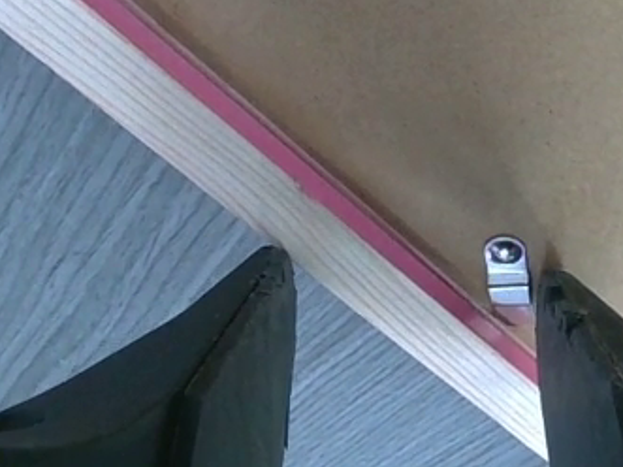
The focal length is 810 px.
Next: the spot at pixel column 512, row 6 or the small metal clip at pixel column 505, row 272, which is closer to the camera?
the spot at pixel column 512, row 6

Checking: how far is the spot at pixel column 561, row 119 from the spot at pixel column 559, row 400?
0.044 metres

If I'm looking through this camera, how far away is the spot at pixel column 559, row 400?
0.116 metres

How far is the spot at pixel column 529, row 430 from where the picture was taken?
0.162 metres

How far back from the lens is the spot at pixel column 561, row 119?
0.125 metres

